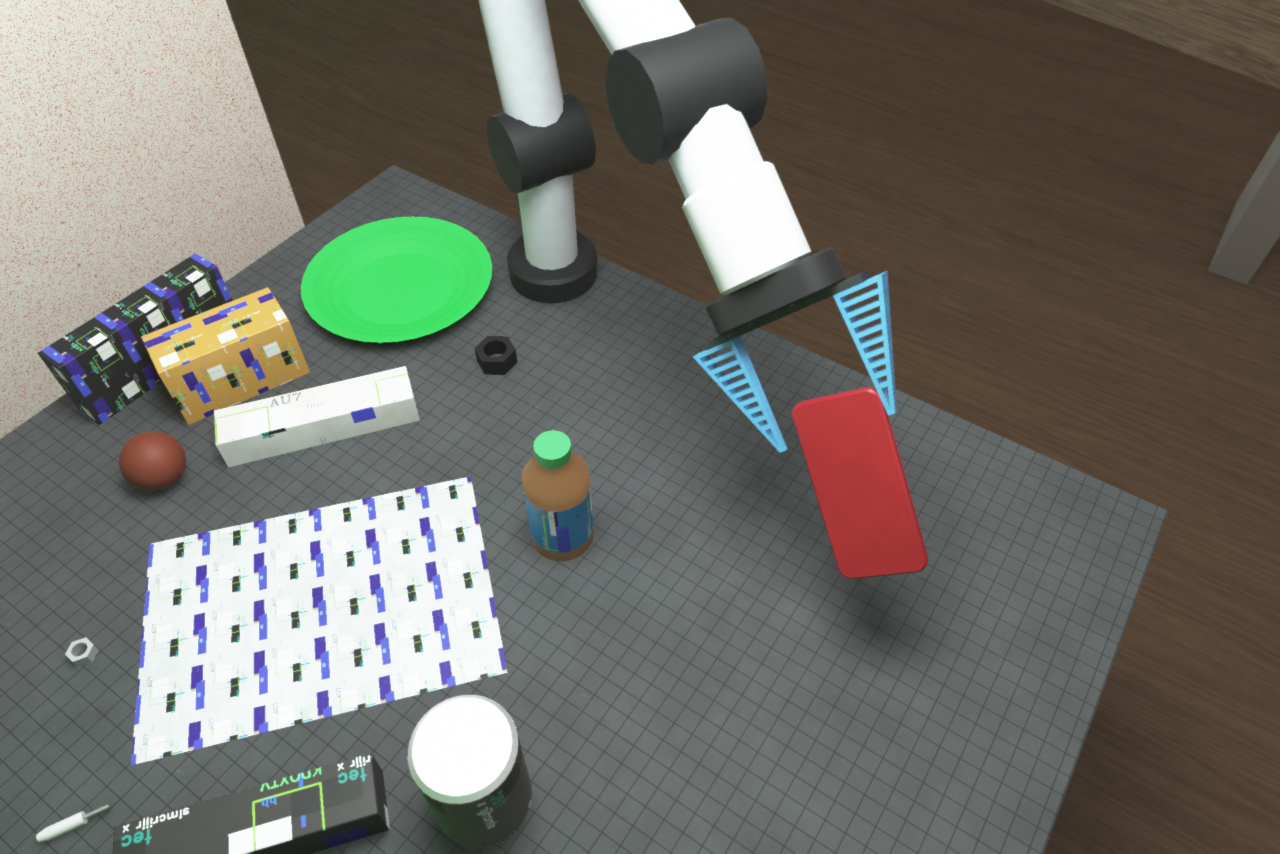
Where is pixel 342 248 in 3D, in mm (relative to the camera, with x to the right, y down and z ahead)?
(-353, -212, 1084)

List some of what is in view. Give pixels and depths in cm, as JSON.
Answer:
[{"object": "box", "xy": [226, 354], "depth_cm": 90.3}, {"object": "ball", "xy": [152, 461], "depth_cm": 84.2}]

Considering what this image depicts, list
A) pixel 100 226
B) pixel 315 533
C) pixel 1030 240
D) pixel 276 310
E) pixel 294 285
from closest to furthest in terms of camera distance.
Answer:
pixel 315 533
pixel 276 310
pixel 294 285
pixel 100 226
pixel 1030 240

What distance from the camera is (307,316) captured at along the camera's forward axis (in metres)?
1.034

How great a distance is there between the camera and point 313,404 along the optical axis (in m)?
0.902

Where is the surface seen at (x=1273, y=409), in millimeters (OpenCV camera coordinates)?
(1255, -35, 1807)

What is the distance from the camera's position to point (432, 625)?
78.9 centimetres

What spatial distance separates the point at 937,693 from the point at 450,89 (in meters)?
2.288

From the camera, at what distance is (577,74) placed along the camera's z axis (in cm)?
261.1

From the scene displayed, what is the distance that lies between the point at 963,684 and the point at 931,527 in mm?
155

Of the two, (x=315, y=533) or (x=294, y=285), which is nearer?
(x=315, y=533)

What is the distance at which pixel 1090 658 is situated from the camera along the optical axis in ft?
2.526

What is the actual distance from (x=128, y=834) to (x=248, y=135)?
3.337 ft

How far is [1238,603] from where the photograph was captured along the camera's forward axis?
1.534 meters

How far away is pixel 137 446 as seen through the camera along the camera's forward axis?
0.843 m

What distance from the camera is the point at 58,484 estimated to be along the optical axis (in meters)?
0.885

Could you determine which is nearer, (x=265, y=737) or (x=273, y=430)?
(x=265, y=737)

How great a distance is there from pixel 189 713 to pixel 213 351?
1.135ft
